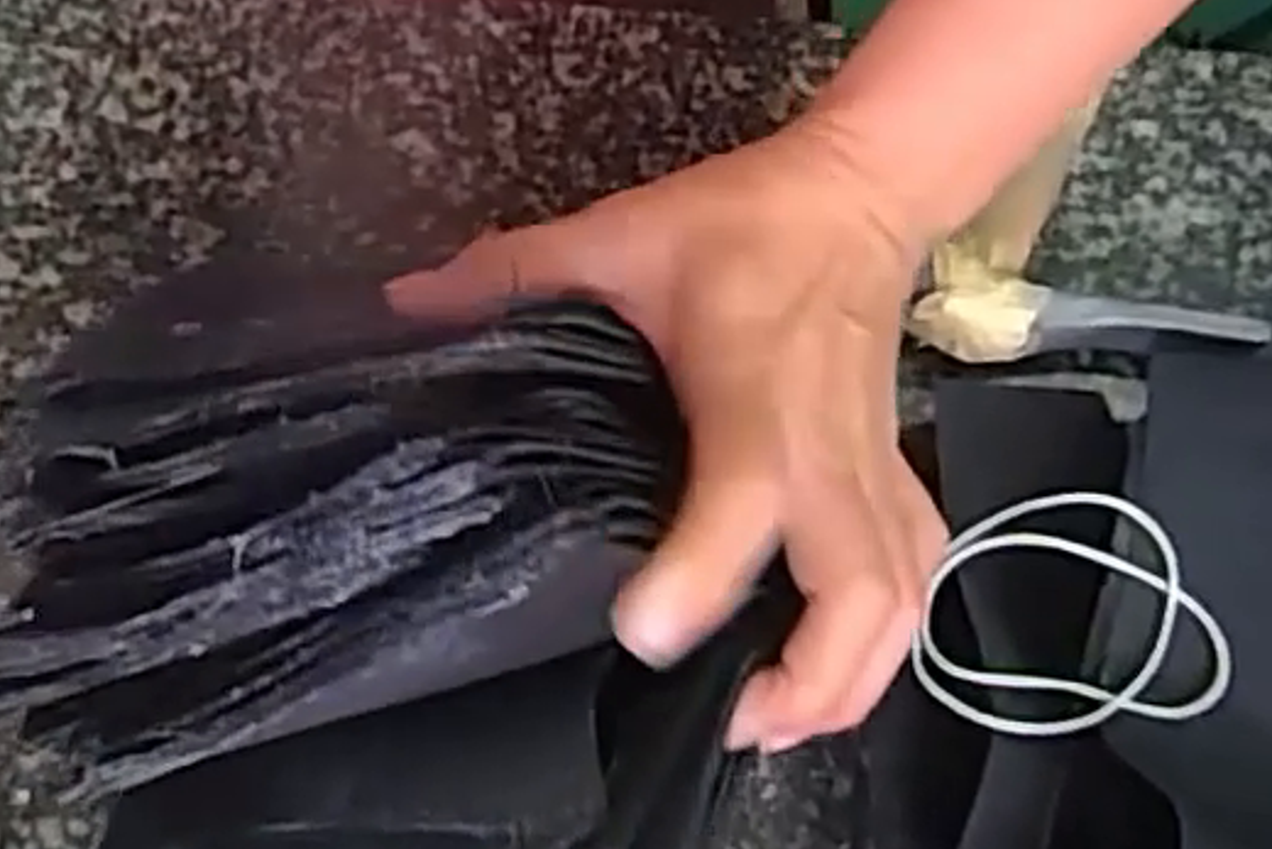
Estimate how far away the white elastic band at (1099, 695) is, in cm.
34.0
